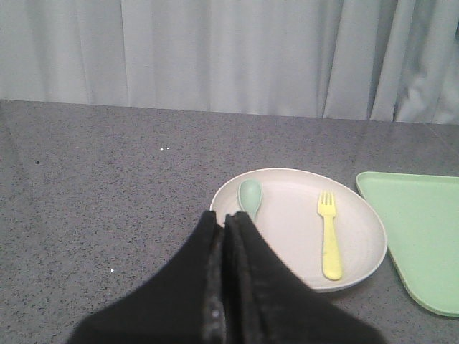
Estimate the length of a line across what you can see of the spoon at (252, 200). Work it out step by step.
Physical size ≈ 3.3 cm
Opposite edges: (238, 200), (261, 200)
Apparent size = 261 - 238 = 23 px
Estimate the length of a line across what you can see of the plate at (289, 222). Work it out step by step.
Physical size ≈ 22.1 cm
Opposite edges: (239, 175), (375, 269)
Apparent size = sqrt((375 - 239)^2 + (269 - 175)^2) = 165 px
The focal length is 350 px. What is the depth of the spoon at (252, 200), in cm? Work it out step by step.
Depth = focal length * physical size / apparent size = 350 * 3.3 / 23 = 50.2 cm
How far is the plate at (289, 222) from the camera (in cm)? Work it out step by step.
Depth = focal length * physical size / apparent size = 350 * 22.1 / 165 = 46.9 cm
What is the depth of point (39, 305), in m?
0.365
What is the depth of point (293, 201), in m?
0.525
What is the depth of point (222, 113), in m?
0.801
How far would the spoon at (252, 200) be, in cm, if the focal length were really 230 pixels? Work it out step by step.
Depth = focal length * physical size / apparent size = 230 * 3.3 / 23 = 33.0 cm
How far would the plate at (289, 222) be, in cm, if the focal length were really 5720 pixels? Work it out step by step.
Depth = focal length * physical size / apparent size = 5720 * 22.1 / 165 = 766.1 cm
